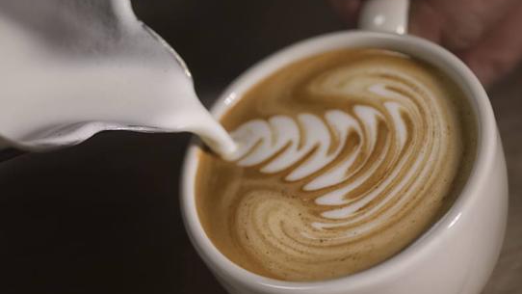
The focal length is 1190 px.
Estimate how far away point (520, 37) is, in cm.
42.3
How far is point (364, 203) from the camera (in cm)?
33.4
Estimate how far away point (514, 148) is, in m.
0.403
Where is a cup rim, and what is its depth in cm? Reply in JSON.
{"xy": [420, 241], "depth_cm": 31.2}
